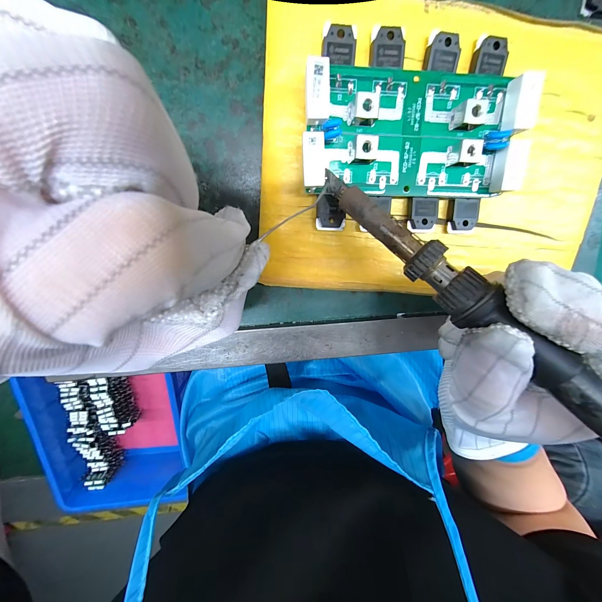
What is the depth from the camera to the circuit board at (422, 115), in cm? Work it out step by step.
Edge pixels: (306, 122), (536, 122)
True size across the view ≈ 11.3 cm
Size in the image = 536 − 306 = 230 px
Focal length ≈ 260 px
Distance = focal length × true size ÷ size in the image = 260 × 11.3 ÷ 230 = 12.8 cm
